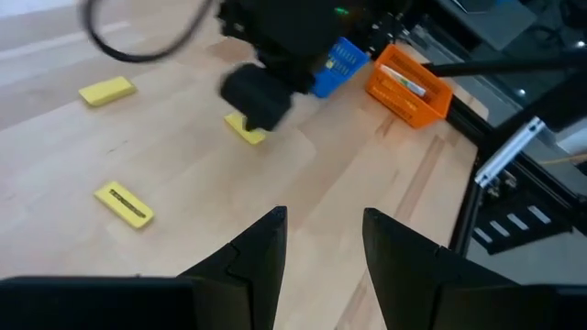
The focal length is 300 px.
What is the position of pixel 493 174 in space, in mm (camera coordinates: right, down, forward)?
(366, 12, 546)

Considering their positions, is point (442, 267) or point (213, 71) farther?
point (213, 71)

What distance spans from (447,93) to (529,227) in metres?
0.355

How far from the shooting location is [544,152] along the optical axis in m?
2.745

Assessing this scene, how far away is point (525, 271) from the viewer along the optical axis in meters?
1.761

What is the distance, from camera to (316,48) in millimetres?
197

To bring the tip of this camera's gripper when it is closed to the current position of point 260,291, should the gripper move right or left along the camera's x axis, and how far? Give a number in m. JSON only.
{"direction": "left", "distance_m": 0.018}

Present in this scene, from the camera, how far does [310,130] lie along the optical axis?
1.491 ft

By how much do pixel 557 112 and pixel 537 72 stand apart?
0.078m

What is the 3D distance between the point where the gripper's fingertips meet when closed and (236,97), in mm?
172

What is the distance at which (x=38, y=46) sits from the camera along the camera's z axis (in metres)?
0.347

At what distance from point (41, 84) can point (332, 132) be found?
14.60 inches

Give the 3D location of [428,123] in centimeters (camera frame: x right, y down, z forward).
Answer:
(24.1, -8.2, 53.9)

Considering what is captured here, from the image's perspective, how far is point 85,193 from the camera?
286 mm

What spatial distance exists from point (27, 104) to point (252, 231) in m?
0.361

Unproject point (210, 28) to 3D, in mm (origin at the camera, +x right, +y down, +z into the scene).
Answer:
(-142, -230, 486)

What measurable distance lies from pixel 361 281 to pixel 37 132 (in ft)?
1.267

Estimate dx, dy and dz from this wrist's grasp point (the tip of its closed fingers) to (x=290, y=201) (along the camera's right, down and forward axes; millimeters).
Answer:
(-18, 22, 264)

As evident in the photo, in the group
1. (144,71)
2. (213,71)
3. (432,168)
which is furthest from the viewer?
(432,168)

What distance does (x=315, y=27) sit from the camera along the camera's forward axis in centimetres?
19.0

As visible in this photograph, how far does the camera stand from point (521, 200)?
620mm

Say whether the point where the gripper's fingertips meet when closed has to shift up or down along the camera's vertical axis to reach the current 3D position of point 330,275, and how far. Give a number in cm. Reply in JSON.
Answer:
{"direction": "down", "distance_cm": 10.5}

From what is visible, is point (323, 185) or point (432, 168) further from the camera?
point (432, 168)

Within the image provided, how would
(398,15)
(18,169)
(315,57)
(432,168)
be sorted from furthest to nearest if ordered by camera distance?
(398,15), (432,168), (18,169), (315,57)

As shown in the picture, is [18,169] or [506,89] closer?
[18,169]

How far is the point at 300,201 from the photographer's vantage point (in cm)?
37.9

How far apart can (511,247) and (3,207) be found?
88.4cm
